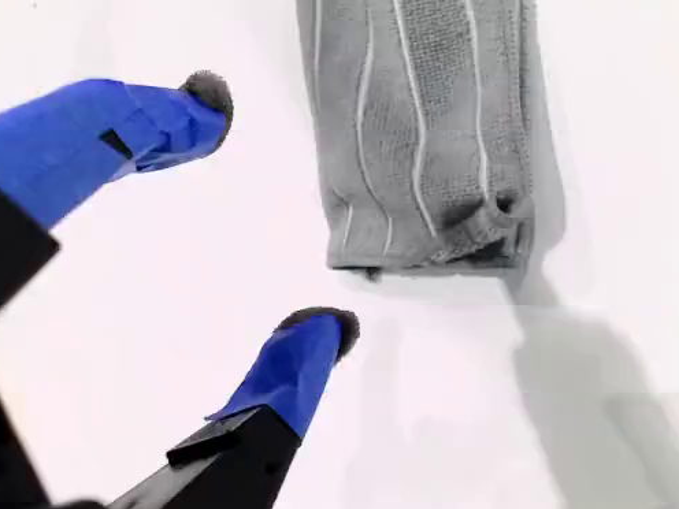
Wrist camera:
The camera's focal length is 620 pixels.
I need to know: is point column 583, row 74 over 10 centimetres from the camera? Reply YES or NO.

YES

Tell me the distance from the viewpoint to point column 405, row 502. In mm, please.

~275 millimetres

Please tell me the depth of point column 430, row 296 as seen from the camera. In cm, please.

~25.0 centimetres

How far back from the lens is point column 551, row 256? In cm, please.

~22.3 centimetres

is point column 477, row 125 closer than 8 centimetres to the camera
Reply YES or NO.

NO

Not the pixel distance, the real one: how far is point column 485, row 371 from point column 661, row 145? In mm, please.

~106 millimetres

